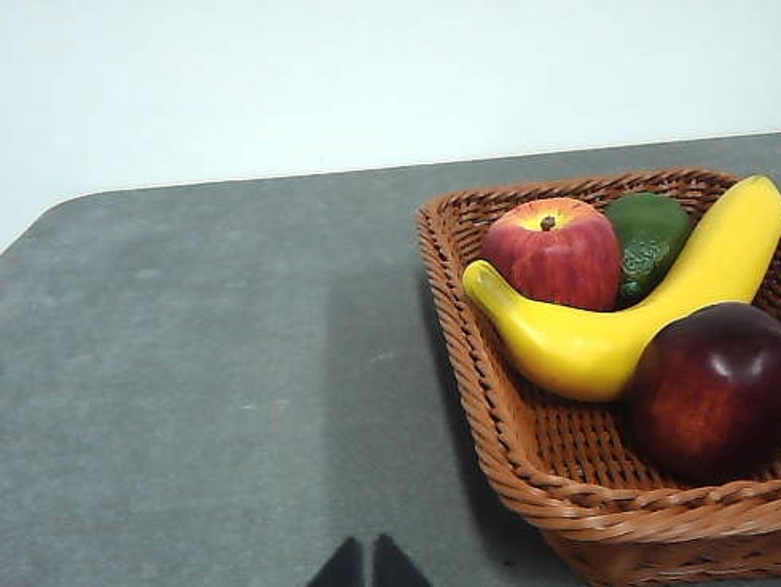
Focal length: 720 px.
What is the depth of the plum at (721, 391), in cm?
27.0
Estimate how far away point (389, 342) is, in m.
0.423
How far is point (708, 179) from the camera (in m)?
0.432
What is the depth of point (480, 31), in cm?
65.2
